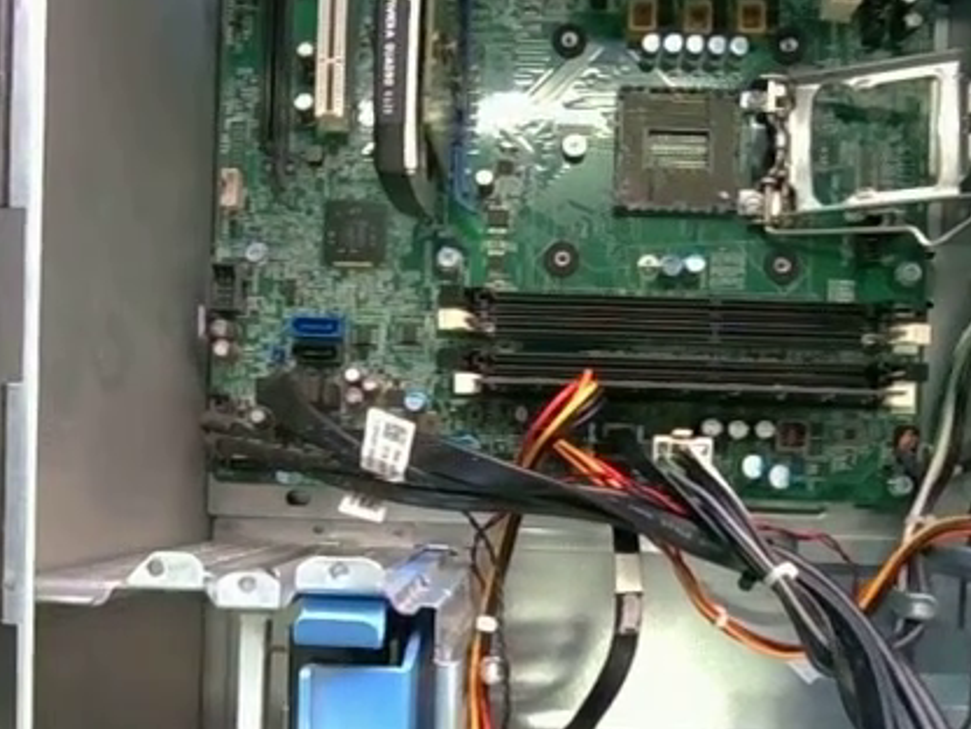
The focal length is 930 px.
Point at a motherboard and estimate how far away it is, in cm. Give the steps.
Location: (505, 146)
Edge pixels: (215, 191), (910, 219)
Size in pixels = √((910 - 215)² + (219 - 191)²) = 696 px
Actual size ≈ 23.3 cm
Distance from the camera = focal length · actual size / size in pixels = 930 · 23.3 / 696 = 31.1 cm
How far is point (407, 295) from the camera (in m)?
0.318
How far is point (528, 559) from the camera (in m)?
0.334
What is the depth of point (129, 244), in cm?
25.7
